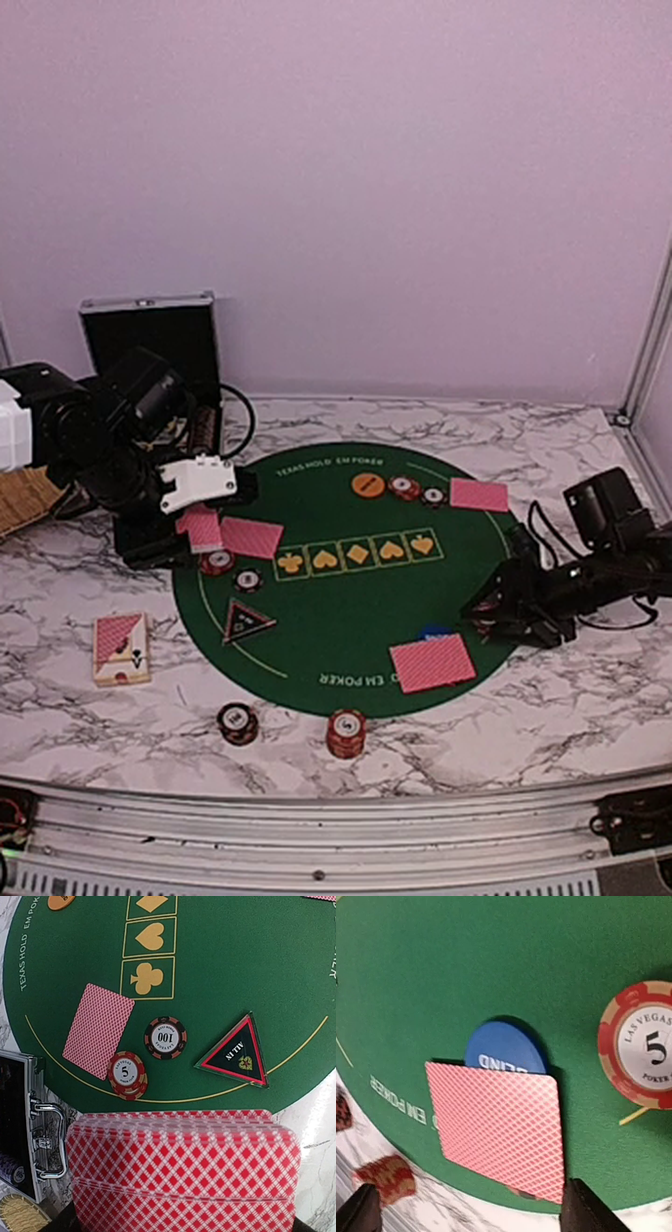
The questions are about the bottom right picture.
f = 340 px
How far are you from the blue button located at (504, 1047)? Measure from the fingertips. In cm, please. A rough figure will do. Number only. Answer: 7
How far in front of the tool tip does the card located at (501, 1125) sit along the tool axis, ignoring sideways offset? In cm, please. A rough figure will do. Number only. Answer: 6
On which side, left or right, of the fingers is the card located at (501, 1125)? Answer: right
